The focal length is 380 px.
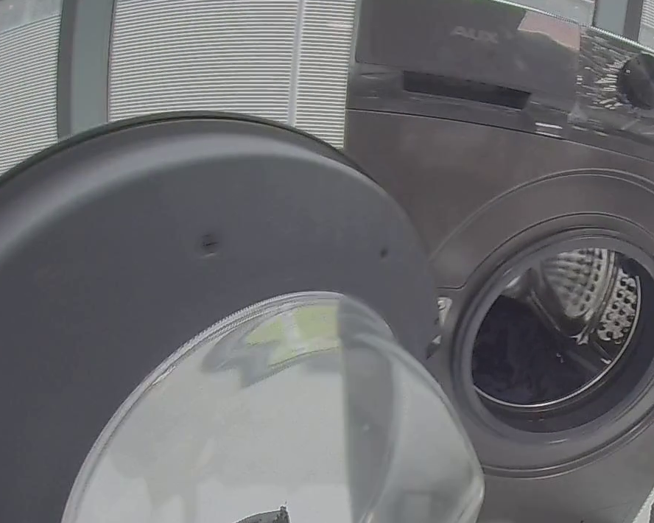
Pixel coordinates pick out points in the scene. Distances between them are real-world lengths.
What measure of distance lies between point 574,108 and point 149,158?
0.352m

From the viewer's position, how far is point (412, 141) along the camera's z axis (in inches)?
13.62

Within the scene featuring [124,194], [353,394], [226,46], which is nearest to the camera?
[124,194]

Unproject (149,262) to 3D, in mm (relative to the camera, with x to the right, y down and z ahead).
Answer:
(-63, -1, 138)

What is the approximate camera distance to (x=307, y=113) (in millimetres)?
1067

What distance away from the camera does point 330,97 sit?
1042 millimetres

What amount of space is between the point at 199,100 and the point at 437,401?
109.6 centimetres

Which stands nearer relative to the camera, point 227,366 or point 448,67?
point 227,366

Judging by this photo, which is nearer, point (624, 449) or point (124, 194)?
point (124, 194)

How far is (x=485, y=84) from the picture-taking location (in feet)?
1.037

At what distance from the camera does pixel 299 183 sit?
18.3cm

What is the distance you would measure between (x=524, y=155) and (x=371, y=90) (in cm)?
15.6

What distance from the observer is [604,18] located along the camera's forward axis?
32.77 inches

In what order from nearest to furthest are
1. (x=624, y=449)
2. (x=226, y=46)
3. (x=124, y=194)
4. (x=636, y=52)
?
(x=124, y=194) → (x=636, y=52) → (x=624, y=449) → (x=226, y=46)

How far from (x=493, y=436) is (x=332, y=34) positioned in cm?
103.8

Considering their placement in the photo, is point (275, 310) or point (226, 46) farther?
point (226, 46)

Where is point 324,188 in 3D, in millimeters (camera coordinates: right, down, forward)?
(-2, -36, 197)

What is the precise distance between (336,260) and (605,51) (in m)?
0.340

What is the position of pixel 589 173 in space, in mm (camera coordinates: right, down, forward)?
(259, -101, 328)

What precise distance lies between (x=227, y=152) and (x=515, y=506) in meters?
0.636

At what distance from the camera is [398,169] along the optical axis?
0.356m

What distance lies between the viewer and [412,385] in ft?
0.763

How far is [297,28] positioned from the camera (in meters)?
1.002
